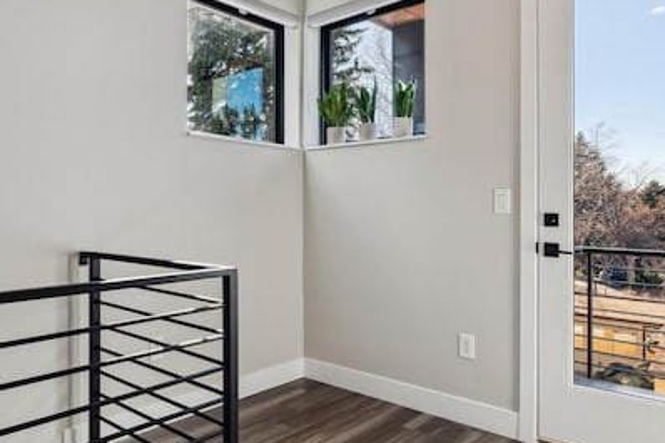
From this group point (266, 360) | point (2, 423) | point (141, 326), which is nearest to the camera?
point (2, 423)

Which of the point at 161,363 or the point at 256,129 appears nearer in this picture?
the point at 161,363

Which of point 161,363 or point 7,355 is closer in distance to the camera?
point 7,355

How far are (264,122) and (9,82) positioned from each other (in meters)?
1.49

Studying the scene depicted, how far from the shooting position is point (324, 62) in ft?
11.1

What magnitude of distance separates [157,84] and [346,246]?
4.51 feet

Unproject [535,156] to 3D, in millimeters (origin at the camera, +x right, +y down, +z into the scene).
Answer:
(905, -293, 2433)

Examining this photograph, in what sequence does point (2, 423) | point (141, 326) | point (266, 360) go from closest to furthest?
point (2, 423) < point (141, 326) < point (266, 360)

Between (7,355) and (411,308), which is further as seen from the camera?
(411,308)

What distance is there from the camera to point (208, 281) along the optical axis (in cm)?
279

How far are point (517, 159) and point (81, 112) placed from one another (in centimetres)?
195

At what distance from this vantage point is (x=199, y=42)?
2838 millimetres

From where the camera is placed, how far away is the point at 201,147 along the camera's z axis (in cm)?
273

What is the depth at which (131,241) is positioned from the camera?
2.42m

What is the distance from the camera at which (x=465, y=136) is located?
8.79 feet

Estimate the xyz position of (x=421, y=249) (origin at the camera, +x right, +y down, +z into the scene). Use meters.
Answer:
(0.47, 0.15, 2.84)

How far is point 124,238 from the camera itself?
240cm

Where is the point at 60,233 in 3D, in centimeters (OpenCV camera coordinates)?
(-113, 5, 217)

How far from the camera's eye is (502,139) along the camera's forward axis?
256 centimetres

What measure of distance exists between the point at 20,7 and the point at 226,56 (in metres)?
1.14

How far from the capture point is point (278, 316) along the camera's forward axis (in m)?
3.18

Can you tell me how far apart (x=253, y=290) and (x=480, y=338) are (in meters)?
1.25

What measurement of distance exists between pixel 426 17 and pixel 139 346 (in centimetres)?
218
